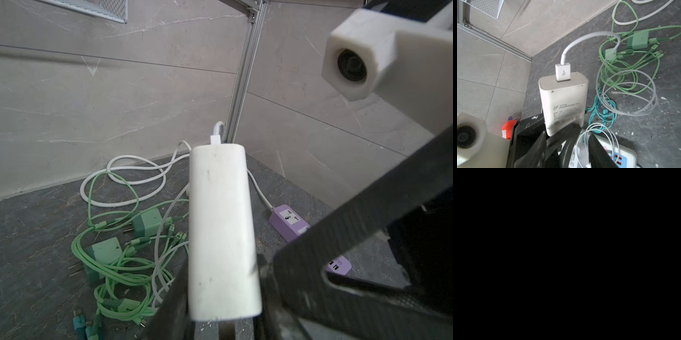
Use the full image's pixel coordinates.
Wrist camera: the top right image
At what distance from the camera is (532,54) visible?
2.632 ft

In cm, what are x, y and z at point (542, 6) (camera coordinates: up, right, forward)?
(32.7, -11.9, 42.2)

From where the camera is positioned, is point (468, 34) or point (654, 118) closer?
point (654, 118)

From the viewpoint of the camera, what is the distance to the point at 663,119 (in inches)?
8.06

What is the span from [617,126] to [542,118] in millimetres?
223

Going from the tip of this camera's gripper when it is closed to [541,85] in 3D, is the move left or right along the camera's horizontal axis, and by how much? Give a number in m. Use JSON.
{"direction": "left", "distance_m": 0.021}

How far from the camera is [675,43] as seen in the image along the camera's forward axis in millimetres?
222

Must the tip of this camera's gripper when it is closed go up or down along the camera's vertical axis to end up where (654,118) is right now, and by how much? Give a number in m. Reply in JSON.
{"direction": "down", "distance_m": 0.022}

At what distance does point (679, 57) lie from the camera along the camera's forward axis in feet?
0.700

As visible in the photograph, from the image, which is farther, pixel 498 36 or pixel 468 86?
pixel 498 36

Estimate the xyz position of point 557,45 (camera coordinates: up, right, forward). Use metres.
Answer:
(0.215, -0.069, 0.557)

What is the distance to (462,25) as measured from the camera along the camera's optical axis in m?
0.519

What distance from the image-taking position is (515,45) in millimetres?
692

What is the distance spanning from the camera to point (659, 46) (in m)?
0.241

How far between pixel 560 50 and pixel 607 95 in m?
0.352

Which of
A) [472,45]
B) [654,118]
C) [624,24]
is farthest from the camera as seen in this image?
[472,45]

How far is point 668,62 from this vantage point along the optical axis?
0.730 feet

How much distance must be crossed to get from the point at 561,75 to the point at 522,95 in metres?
0.767

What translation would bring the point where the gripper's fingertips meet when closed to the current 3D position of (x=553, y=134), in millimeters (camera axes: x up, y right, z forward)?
(0, -14, 7)

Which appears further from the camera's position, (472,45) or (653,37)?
(472,45)

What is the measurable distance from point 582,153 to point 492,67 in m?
0.721

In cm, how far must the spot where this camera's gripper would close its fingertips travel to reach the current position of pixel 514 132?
10.2

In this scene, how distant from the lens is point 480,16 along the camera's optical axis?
1.623 ft

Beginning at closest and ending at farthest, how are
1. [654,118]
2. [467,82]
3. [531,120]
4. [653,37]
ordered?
[531,120]
[654,118]
[653,37]
[467,82]

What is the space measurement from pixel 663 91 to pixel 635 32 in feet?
0.516

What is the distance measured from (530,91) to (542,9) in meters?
0.447

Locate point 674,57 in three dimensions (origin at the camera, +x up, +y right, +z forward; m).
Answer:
(0.056, 0.239, 0.218)
